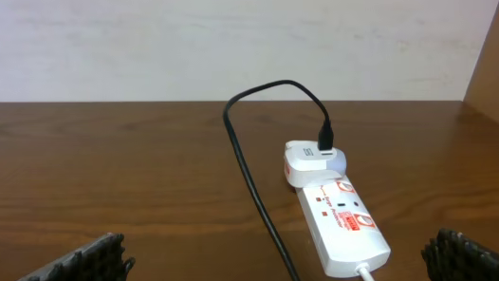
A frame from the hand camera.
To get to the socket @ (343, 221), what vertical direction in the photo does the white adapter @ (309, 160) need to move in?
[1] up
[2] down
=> [2] down
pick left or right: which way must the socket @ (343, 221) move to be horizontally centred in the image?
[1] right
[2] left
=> [2] left
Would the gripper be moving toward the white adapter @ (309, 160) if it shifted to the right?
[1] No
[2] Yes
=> [2] Yes
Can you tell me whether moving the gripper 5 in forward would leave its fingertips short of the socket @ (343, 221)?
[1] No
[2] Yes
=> [2] Yes
